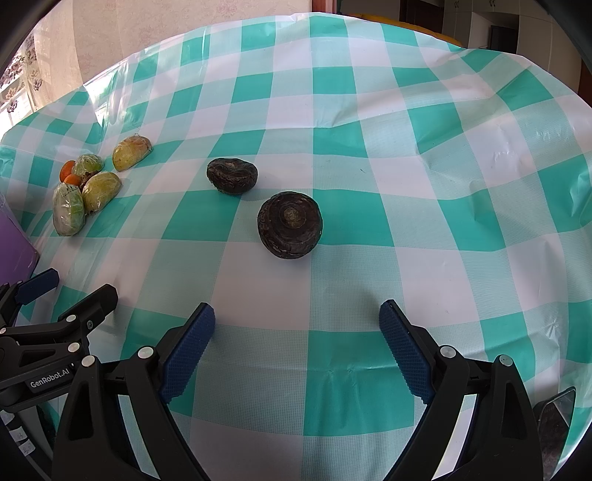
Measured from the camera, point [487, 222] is 15 centimeters away.
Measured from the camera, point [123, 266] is 14 centimeters away.
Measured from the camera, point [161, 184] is 20 centimeters away.
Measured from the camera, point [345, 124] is 24 centimeters away.
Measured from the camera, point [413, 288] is 13 centimeters away.
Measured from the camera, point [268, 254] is 15 centimeters away.
